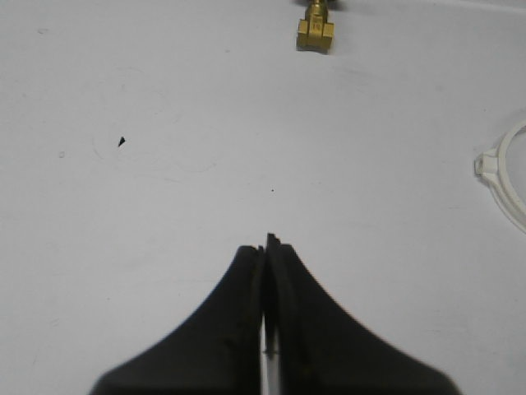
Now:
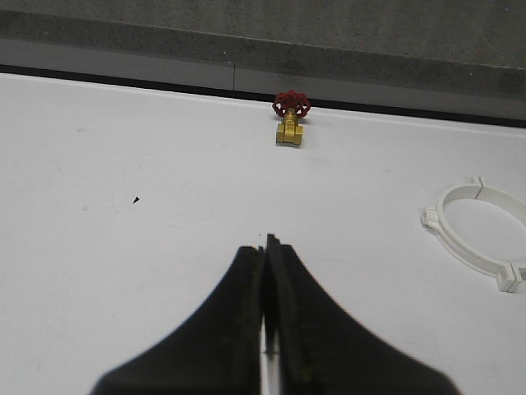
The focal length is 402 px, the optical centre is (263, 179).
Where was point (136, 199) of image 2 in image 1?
[122, 140]
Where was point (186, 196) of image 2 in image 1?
[183, 134]
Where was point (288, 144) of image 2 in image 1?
[313, 49]
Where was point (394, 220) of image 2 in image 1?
[440, 166]
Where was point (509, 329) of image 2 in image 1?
out of view
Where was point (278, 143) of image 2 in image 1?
[299, 47]
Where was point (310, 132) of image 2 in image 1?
[343, 25]
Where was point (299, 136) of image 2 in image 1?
[328, 38]
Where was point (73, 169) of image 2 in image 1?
[41, 95]
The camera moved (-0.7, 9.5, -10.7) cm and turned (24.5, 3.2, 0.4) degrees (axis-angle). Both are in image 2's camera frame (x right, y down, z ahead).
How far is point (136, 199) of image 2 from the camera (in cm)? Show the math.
In image 1: (122, 140)
Lens distortion: small
Corrected for the turn = (122, 140) rotated by (-24.5, -3.2, -0.4) degrees = (88, 319)
Shift in y = 319 - 199 = 120 px
Pixels from centre = 319 - 179 = 140 px
Depth = (focal length * move down - pixels from centre * move ahead) / shift = (402 * 9.5 - 140 * (-10.7)) / 120 = (3819 - (-1498)) / 120 = 5317 / 120 = 44.3 cm
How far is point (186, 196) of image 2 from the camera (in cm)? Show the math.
In image 1: (183, 134)
Lens distortion: small
Corrected for the turn = (183, 134) rotated by (-24.5, -3.2, -0.4) degrees = (155, 312)
Shift in y = 312 - 196 = 116 px
Pixels from centre = 312 - 179 = 133 px
Depth = (focal length * move down - pixels from centre * move ahead) / shift = (402 * 9.5 - 133 * (-10.7)) / 116 = (3819 - (-1423.1)) / 116 = 5242.1 / 116 = 45.2 cm
